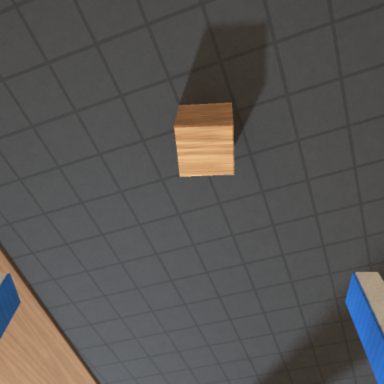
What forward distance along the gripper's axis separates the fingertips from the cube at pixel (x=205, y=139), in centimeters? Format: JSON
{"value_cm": 9.9}

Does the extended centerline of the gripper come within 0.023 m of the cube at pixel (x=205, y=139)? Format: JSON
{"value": true}

